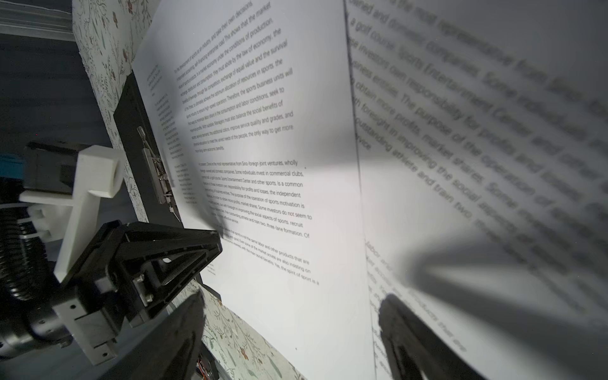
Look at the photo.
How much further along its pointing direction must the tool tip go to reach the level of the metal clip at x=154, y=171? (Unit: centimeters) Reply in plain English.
Close to 25.0 cm.
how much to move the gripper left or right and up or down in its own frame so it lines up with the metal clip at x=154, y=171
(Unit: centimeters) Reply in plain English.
You'd move 21.4 cm left and 4.5 cm down.
